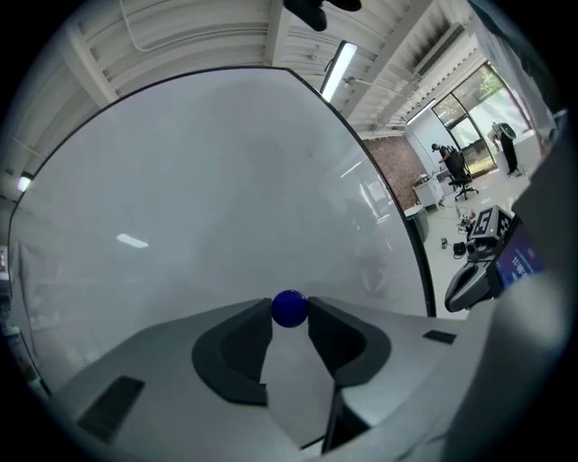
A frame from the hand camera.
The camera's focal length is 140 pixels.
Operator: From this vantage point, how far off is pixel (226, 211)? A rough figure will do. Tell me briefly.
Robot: From where the picture was taken, pixel (226, 211) is about 18 centimetres away.
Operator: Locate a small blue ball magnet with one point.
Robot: (289, 309)
